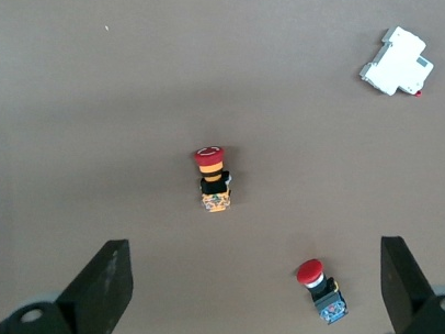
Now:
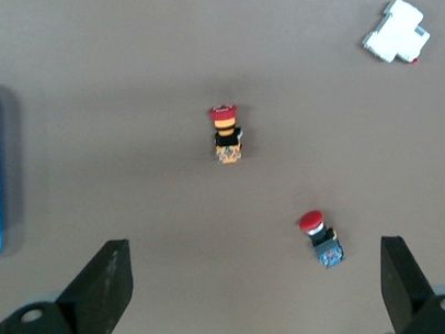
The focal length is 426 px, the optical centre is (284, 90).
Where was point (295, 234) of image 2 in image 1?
[292, 286]
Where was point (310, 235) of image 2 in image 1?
[309, 288]
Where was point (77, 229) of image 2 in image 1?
[46, 291]
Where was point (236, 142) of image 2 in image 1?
[224, 188]
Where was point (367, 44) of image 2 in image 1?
[366, 76]
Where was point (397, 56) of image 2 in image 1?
[399, 89]
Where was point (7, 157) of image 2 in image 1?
out of view
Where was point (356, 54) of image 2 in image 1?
[354, 87]
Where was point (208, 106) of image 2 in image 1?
[192, 148]
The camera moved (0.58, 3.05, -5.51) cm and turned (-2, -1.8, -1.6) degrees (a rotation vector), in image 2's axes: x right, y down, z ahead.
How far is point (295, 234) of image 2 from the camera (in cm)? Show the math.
In image 1: (292, 286)
Lens distortion: small
Corrected for the turn = (292, 286) rotated by (2, 1.8, 1.6) degrees = (300, 269)
Shift in y = 269 - 234 = 35 px
Pixels from centre = 269 - 90 = 179 px
Depth = (focal length * move down - pixels from centre * move ahead) / shift = (426 * 3.05 - 179 * (-5.51)) / 35 = (1299.3 - (-986.29)) / 35 = 2285.59 / 35 = 65.3 cm
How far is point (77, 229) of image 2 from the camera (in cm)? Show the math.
In image 1: (46, 291)
Lens distortion: small
Corrected for the turn = (46, 291) rotated by (2, 1.8, 1.6) degrees = (62, 264)
Shift in y = 264 - 229 = 35 px
Pixels from centre = 264 - 90 = 174 px
Depth = (focal length * move down - pixels from centre * move ahead) / shift = (426 * 3.05 - 174 * (-5.51)) / 35 = (1299.3 - (-958.74)) / 35 = 2258.04 / 35 = 64.5 cm
